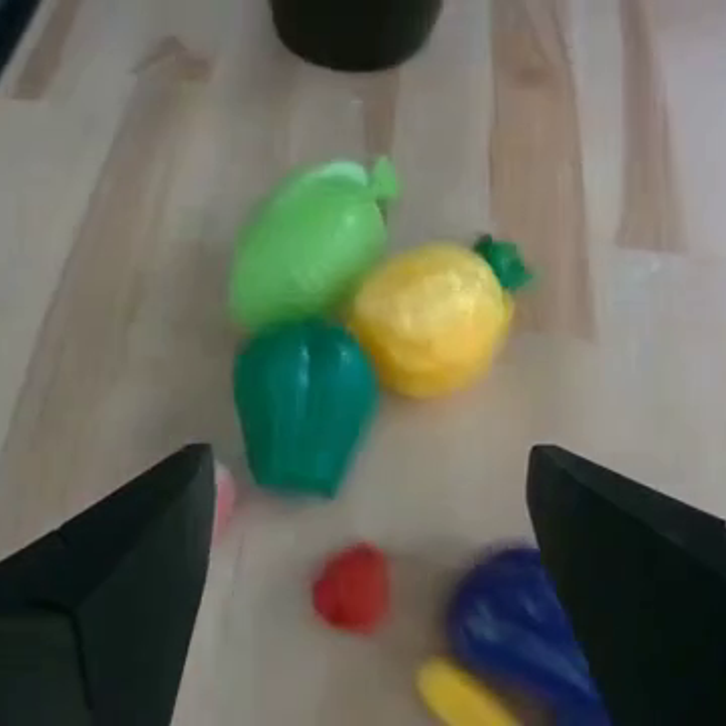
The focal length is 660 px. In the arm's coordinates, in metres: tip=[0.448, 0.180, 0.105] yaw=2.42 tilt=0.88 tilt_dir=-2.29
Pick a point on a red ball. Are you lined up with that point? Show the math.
Red ball: at (351, 587)
Going straight down, the gripper lands at: (359, 582)
Error right in the image ≈ -0.002 m
Error up in the image ≈ -0.002 m
Image right, in the arm's axes = (cos(yaw), sin(yaw)) = (cos(2.42), sin(2.42)) = (-0.751, 0.661)
Image up, in the arm's axes = (-sin(yaw), cos(yaw)) = (-0.661, -0.751)
Move = error right × image right + error up × image up = -0.002 × (-0.751, 0.661) + (-0.002) × (-0.661, -0.751) = (0.003, 0.000) m
New position = tip + move = (0.448, 0.180) + (0.003, 0.000) = (0.451, 0.180) m
Length of the move = √(0.003² + 0.000²) = 0.003 m
Lined up (within 0.02 m)? 0.003 < 0.02, so yes
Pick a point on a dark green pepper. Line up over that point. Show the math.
Dark green pepper: at (305, 390)
Going straight down, the gripper lands at: (359, 582)
Error right in the image ≈ -0.016 m
Error up in the image ≈ 0.048 m
Image right, in the arm's axes = (cos(yaw), sin(yaw)) = (cos(2.42), sin(2.42)) = (-0.751, 0.661)
Image up, in the arm's axes = (-sin(yaw), cos(yaw)) = (-0.661, -0.751)
Move = error right × image right + error up × image up = -0.016 × (-0.751, 0.661) + 0.048 × (-0.661, -0.751) = (-0.020, -0.047) m
New position = tip + move = (0.448, 0.180) + (-0.020, -0.047) = (0.428, 0.133) m
Length of the move = √((-0.020)² + (-0.047)²) = 0.051 m
Lined up to begin with (within 0.02 m)? 0.051 ≥ 0.02, so no
